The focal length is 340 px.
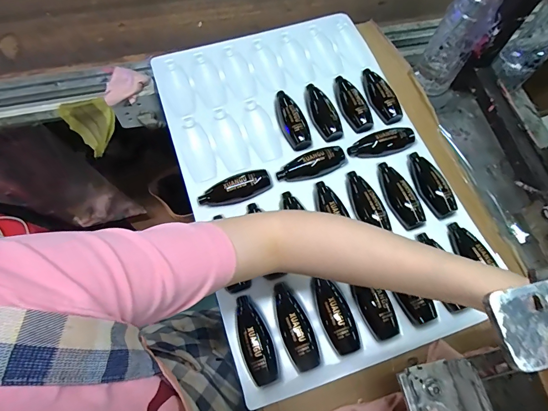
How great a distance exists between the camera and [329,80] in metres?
0.562

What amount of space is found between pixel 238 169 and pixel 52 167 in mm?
557

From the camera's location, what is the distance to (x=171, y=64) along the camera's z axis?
0.573 meters

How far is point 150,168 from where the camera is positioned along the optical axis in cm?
120.9

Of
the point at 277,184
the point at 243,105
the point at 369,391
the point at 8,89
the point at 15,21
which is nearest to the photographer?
the point at 369,391

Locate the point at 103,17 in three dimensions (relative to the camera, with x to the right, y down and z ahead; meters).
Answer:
(-0.353, -0.389, 0.713)

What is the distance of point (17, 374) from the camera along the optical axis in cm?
16.5

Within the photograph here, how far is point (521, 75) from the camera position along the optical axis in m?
0.538

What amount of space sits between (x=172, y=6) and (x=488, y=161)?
686mm

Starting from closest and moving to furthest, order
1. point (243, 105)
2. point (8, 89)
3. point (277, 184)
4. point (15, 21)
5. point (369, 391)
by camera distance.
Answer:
point (369, 391) < point (277, 184) < point (243, 105) < point (8, 89) < point (15, 21)

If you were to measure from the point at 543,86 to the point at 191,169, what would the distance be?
115.8 centimetres

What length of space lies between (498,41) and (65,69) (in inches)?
29.21

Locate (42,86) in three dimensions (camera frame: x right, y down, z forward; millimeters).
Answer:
(-429, -220, 639)

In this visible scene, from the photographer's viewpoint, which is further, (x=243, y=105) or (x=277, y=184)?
(x=243, y=105)

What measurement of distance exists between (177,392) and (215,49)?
52.9 cm

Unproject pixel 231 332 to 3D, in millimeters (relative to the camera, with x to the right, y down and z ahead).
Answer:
(-52, 157, 426)

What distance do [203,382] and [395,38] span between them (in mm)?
719

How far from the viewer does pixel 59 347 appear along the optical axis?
178 mm

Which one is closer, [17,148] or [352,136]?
[352,136]

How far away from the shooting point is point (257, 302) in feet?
1.441

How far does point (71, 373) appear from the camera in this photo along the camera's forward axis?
0.183m

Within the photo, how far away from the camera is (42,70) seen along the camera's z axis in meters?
0.652

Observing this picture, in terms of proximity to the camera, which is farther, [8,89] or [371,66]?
[8,89]
